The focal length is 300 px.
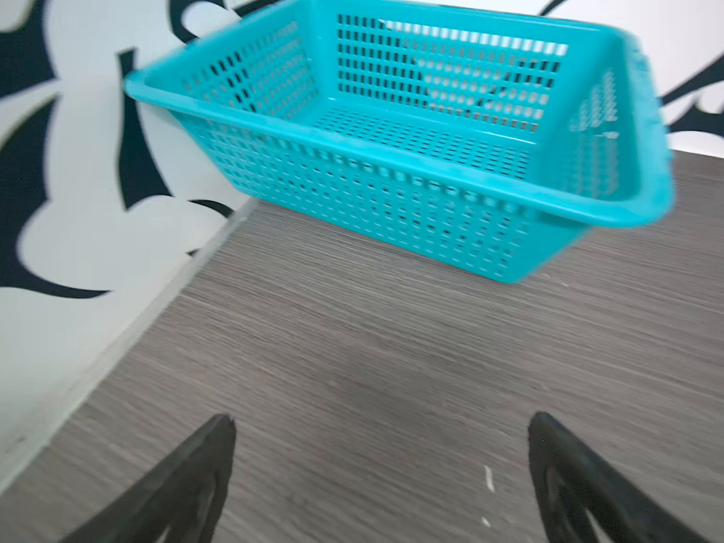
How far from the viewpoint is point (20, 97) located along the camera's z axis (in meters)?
0.188

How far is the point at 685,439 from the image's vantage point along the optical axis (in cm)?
16.9

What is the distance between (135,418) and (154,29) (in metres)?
0.271

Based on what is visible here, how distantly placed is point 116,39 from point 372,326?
0.885 feet

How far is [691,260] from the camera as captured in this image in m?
0.244

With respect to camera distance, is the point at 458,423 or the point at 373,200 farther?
the point at 373,200

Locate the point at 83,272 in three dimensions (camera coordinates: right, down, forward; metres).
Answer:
(-0.211, 0.001, 0.236)

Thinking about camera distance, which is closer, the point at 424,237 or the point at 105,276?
the point at 424,237

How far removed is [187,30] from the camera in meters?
0.265

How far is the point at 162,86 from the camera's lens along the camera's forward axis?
23.8cm

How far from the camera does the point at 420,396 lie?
18.9 centimetres

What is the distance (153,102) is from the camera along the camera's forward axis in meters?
0.215

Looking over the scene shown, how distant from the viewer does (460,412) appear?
0.183 m

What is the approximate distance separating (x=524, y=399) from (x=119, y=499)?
0.639 ft

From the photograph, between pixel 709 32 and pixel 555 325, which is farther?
pixel 709 32

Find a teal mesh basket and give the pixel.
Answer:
(403, 141)

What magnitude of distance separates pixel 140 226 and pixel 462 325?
0.276 m

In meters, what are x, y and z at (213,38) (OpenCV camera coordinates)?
(-0.133, -0.196, 0.272)
